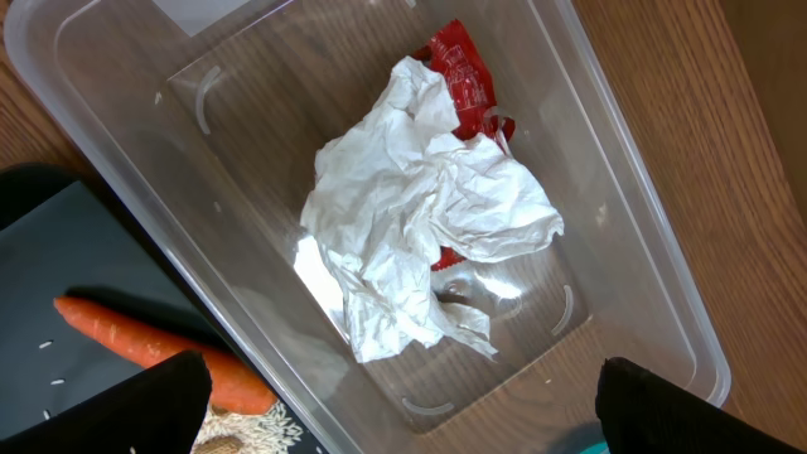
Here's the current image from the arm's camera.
Measured against the claw, the carrot at pixel <141, 342> lies left.
The carrot at pixel <141, 342> lies at roughly 22.8 centimeters from the camera.
